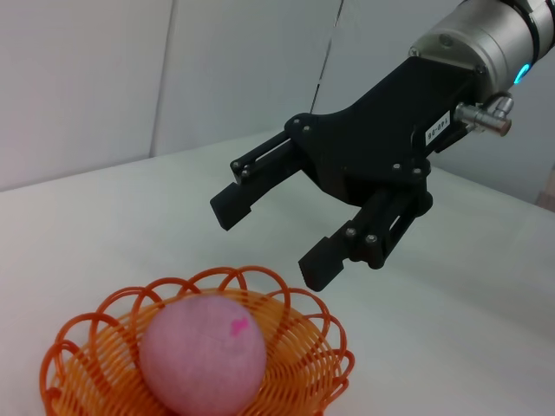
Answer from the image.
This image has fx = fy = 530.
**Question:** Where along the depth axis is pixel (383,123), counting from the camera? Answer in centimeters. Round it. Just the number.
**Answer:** 27

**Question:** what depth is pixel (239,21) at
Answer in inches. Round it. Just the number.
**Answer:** 25

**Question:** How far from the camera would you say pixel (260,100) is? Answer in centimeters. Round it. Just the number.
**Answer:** 75

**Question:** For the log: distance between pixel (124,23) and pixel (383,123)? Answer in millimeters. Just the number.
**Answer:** 318

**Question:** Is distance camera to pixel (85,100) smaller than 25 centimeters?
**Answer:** no

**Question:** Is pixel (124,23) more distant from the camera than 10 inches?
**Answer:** yes

